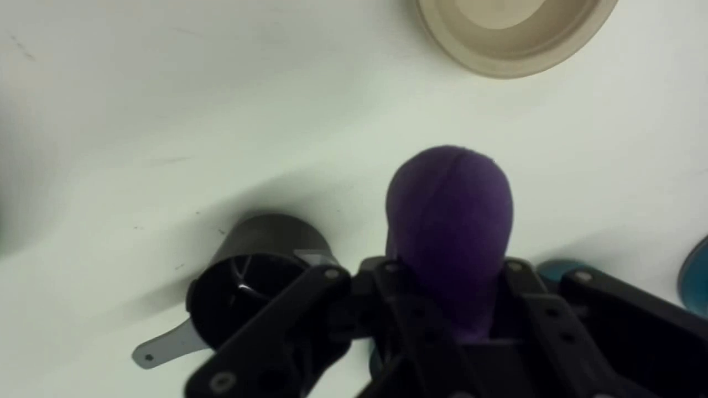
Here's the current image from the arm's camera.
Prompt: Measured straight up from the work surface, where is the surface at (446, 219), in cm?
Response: 23.9 cm

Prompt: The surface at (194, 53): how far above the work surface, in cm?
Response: 0.0 cm

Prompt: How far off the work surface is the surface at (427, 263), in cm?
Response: 24.3 cm

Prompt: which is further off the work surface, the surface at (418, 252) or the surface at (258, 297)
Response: the surface at (418, 252)

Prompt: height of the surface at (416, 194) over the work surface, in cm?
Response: 22.9 cm

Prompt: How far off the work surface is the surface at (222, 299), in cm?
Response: 6.0 cm

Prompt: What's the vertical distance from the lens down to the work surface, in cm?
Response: 35.1 cm

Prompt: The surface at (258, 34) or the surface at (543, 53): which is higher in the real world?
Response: the surface at (543, 53)

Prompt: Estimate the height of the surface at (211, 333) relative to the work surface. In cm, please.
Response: 7.7 cm

